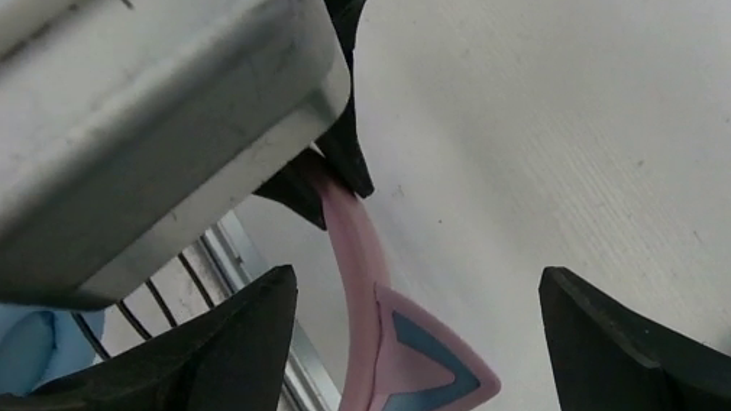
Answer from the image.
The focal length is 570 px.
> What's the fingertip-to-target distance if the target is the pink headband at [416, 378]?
The distance separating the pink headband at [416, 378] from the fingertips is 5.5 cm.
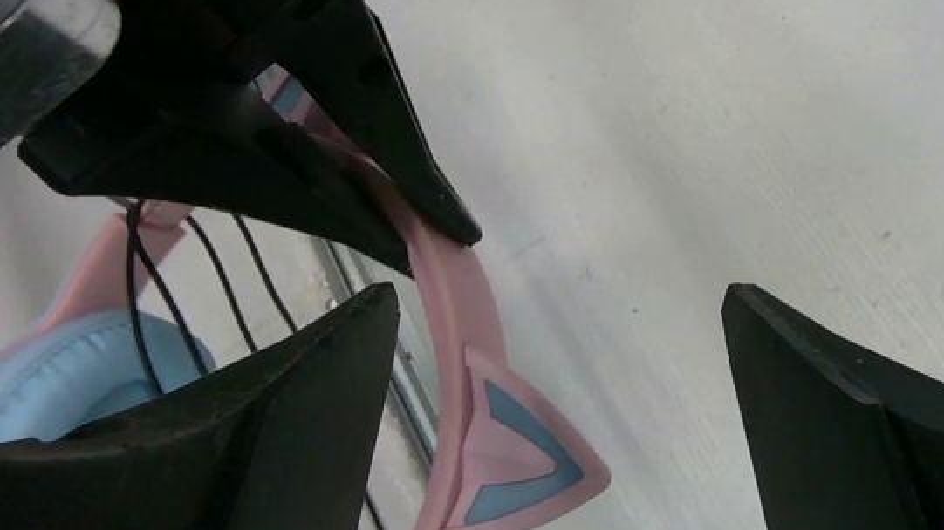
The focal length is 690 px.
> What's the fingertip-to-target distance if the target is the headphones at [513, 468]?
The distance separating the headphones at [513, 468] from the fingertips is 5.8 cm.
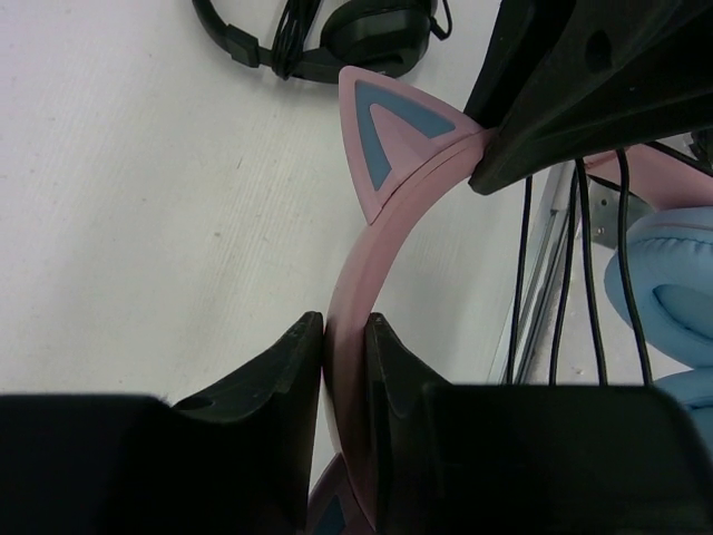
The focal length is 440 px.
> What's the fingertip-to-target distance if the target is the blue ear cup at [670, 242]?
The distance separating the blue ear cup at [670, 242] from the fingertips is 13.0 cm.
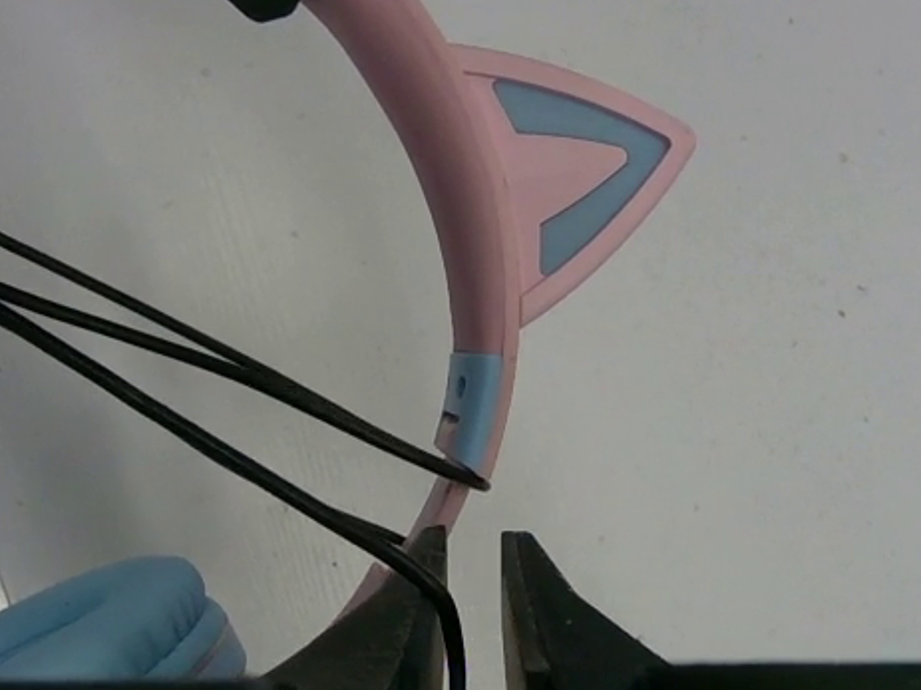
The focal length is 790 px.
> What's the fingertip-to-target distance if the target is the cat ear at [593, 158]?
The distance separating the cat ear at [593, 158] from the fingertips is 7.8 cm.
